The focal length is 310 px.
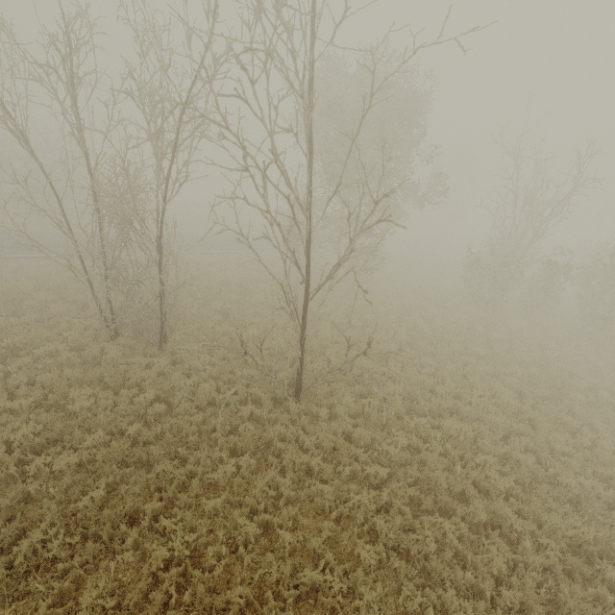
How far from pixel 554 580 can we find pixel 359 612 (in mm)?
4209

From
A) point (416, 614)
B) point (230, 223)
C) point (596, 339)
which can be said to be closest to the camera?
point (416, 614)

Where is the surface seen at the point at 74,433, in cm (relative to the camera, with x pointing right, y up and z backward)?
(-573, -310, -755)

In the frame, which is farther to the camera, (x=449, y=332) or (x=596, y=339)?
(x=596, y=339)

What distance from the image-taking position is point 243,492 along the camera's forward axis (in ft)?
23.8

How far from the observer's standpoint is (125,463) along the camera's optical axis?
7547mm

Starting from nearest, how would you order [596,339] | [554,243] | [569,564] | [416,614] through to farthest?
[416,614], [569,564], [596,339], [554,243]

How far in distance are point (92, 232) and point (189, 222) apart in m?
26.6

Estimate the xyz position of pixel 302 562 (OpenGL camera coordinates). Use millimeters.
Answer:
(-102, -4946, -5961)

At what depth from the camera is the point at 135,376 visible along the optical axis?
998cm

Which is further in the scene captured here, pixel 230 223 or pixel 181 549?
pixel 230 223

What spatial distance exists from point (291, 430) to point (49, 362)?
317 inches

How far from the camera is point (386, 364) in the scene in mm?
13164

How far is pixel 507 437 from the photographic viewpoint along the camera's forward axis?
10.0 meters

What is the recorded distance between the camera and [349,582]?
5684 millimetres

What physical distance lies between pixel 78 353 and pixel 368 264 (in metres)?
15.9

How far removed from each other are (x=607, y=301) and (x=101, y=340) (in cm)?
2501

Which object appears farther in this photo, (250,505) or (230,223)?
(230,223)

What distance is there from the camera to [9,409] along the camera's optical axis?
27.7 ft

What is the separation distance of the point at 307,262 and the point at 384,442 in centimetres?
525

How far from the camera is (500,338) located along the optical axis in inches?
604

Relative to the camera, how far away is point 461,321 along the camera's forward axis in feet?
59.2

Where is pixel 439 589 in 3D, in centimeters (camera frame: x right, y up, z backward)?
(249, -531, -579)
